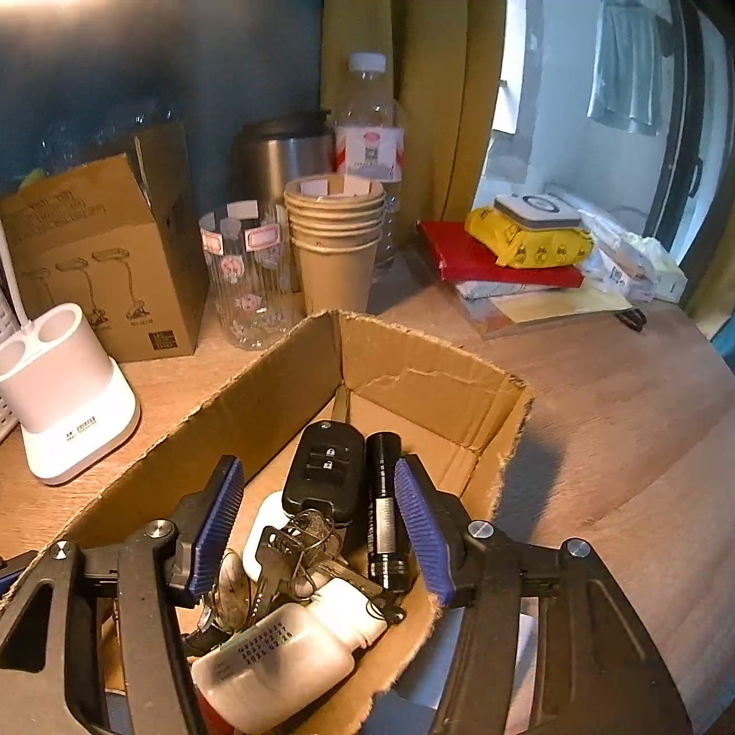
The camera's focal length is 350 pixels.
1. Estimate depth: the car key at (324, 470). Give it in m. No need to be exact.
0.16 m, roughly.
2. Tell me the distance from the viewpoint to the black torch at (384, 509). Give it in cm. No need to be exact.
16 cm.
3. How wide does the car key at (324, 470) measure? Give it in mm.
36 mm or so.
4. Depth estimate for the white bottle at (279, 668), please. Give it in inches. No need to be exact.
Estimated at 4 in.
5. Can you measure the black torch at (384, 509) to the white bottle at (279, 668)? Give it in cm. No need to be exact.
Around 9 cm.
